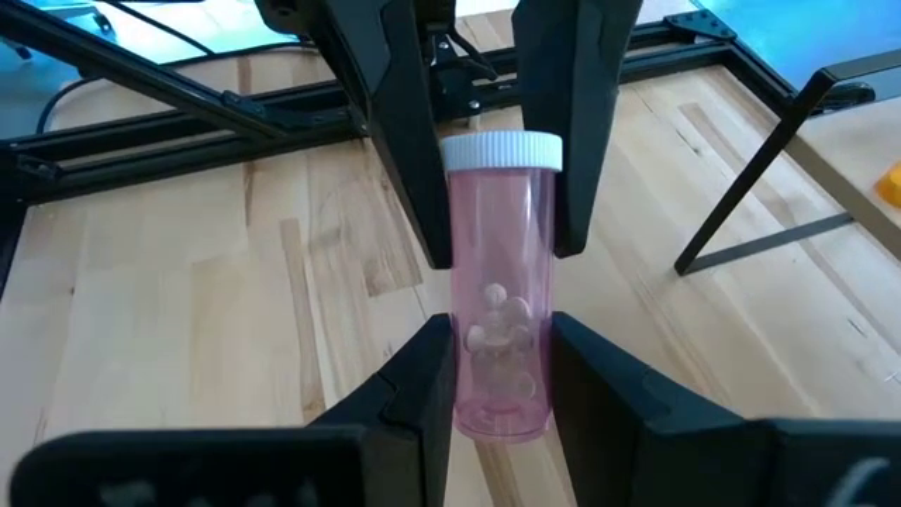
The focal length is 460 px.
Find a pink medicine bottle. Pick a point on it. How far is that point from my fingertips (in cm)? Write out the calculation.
Where the fingertips would meet: pixel (503, 332), depth: about 10.9 cm
Pink medicine bottle: pixel (501, 164), depth: about 9.2 cm
Ahead = object depth - fingertip depth = 9.2 - 10.9 = -1.7 cm
Right of the fingertips: about -0.2 cm
Down from the fingertips: about -3.7 cm
Total distance = sqrt(ahead^2 + right^2 + down^2) = sqrt((-1.7)^2 + (-0.2)^2 + (-3.7)^2) = 4.1 cm
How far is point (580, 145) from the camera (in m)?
0.100
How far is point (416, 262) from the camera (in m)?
0.369
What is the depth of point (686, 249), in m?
0.348
